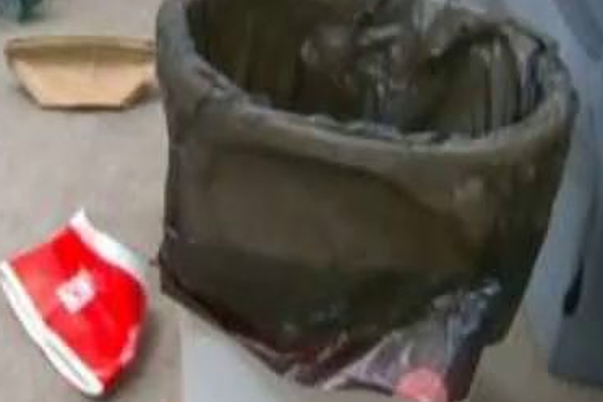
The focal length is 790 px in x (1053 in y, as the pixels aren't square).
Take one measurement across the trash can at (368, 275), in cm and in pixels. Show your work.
Real size ~ 21.1 cm
Opposite edges: (161, 275), (527, 275)
Size in pixels = 527 - 161 = 366 px
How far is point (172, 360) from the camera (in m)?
0.678
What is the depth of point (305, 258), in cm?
41.4
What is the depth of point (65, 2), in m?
1.320
